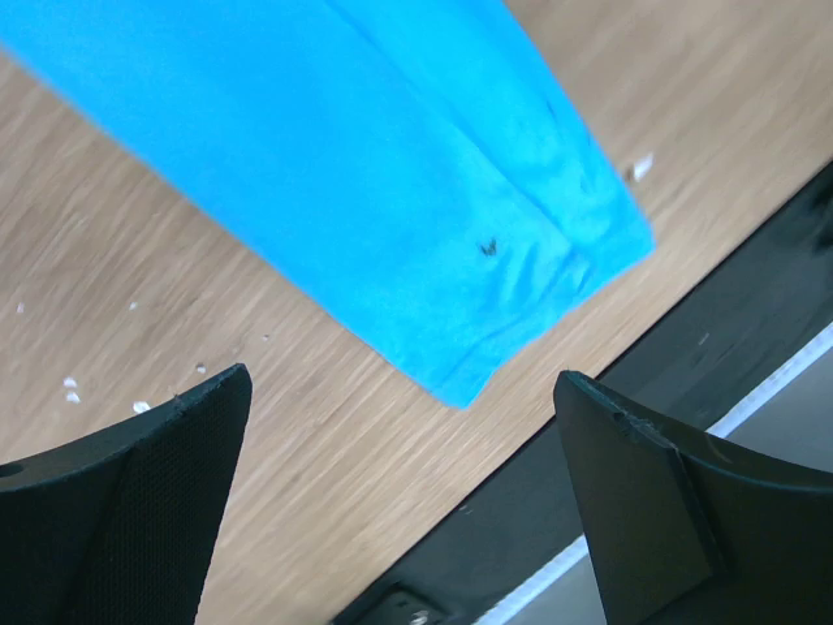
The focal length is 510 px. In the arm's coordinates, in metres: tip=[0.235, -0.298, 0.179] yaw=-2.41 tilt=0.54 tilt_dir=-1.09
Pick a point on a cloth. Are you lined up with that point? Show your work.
Cloth: pixel (395, 150)
Spot straight below the gripper: (369, 250)
Gap right in the picture ~ 0.015 m
Gap up in the picture ~ 0.056 m
Picture right, in the arm's axes = (cos(yaw), sin(yaw)) = (cos(-2.41), sin(-2.41)) = (-0.744, -0.668)
Picture up, in the arm's axes = (-sin(yaw), cos(yaw)) = (0.668, -0.744)
Move = gap right * picture right + gap up * picture up = 0.015 * (-0.744, -0.668) + 0.056 * (0.668, -0.744) = (0.026, -0.052) m
Goal = tip + move = (0.235, -0.298) + (0.026, -0.052) = (0.261, -0.350) m
Length of the move = sqrt(0.026**2 + (-0.052)**2) = 0.058 m
Lined up (within 0.02 m)? 0.058 >= 0.02, so no
